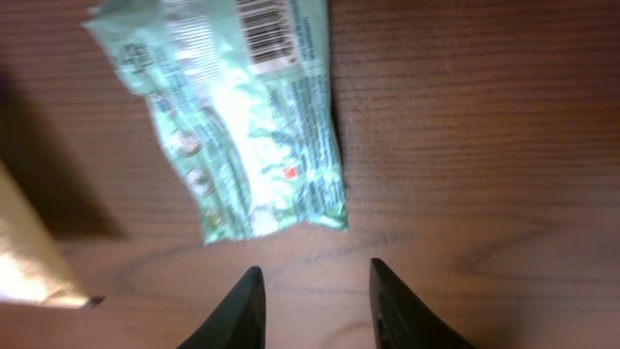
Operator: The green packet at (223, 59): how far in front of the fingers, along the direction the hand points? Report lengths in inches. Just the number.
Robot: 1.4
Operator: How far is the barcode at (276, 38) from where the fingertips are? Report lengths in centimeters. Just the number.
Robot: 7.8
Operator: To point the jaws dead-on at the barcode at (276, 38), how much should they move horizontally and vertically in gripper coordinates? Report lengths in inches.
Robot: left 0.4, up 2.7
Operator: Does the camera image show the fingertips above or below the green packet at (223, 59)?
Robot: Below.
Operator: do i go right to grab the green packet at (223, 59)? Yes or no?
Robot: No.
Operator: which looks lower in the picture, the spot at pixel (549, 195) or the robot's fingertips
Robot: The robot's fingertips.
